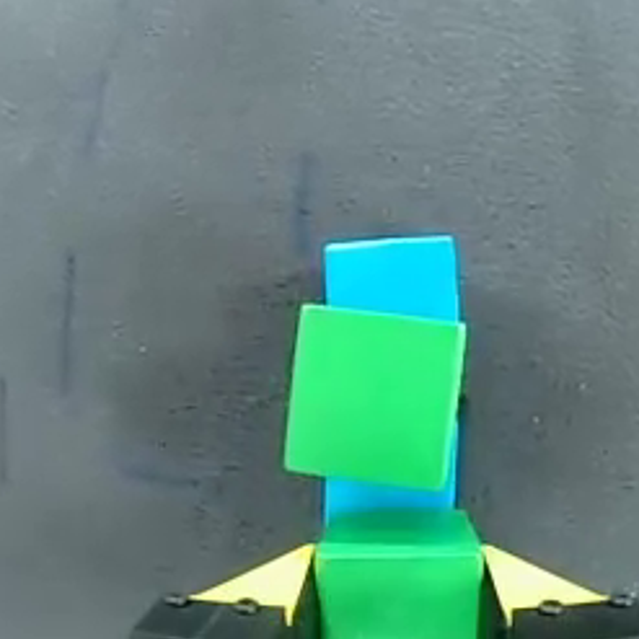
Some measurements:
### Along the viewing direction, how far away is the green cube at pixel 376,376? Round it.
About 10 cm.

### How wide must the gripper open to fit around the green cube at pixel 376,376? Round it.
About 3 cm.

